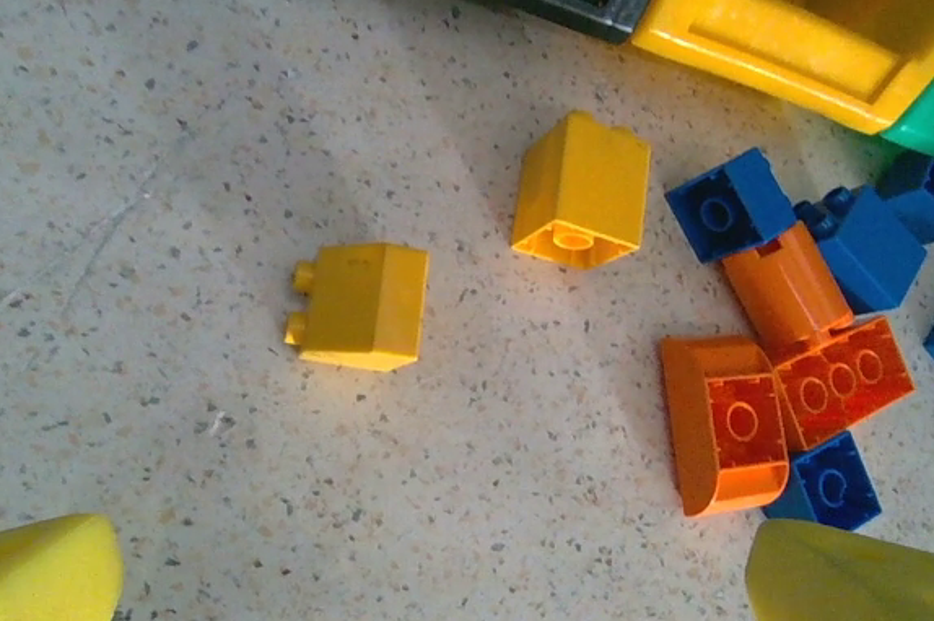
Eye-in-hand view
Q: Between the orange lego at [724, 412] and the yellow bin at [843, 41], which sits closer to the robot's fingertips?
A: The orange lego
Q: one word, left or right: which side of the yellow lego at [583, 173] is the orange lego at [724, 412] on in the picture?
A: Right
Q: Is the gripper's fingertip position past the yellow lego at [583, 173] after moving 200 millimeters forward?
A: Yes
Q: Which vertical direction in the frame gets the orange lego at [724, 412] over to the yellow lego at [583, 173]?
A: Up
